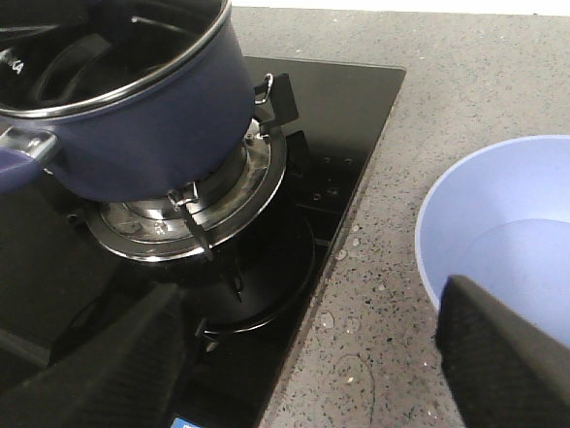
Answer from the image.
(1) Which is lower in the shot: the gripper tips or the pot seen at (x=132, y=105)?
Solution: The gripper tips
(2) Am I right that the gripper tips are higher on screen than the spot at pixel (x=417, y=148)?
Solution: No
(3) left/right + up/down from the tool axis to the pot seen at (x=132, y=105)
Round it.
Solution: Left: 0.10 m, then up: 0.02 m
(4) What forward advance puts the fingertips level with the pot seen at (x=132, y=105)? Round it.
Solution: About 0.16 m
